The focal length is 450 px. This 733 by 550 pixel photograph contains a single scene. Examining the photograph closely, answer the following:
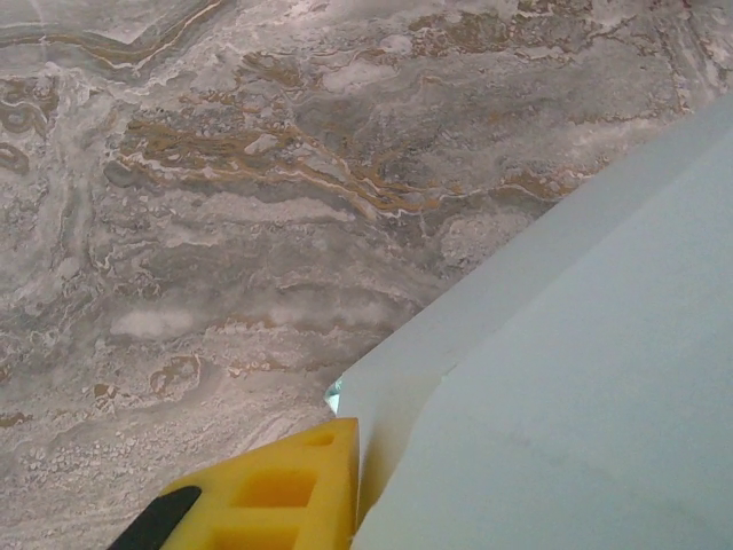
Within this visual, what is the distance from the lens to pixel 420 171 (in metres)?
0.229

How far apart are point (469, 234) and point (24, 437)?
0.212m

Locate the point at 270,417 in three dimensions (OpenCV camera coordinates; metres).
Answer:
(-0.044, 0.061, 0.194)

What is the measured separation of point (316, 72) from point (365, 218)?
0.082m

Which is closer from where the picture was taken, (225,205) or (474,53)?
(225,205)

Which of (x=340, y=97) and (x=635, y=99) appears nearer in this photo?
(x=340, y=97)

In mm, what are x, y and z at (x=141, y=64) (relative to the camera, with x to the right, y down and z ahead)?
(-114, -104, 219)

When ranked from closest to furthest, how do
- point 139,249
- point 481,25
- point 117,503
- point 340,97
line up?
point 117,503
point 139,249
point 340,97
point 481,25

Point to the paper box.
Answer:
[596,414]

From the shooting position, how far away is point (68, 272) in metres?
0.194

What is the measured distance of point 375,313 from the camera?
21.0 cm

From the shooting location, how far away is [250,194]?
0.700 ft

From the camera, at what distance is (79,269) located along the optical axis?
195mm

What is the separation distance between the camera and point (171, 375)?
192 mm

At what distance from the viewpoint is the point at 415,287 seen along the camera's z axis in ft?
0.706

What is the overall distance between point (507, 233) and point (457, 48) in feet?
0.355

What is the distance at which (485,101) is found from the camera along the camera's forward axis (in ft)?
0.797

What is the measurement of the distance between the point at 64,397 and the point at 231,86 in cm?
16.1
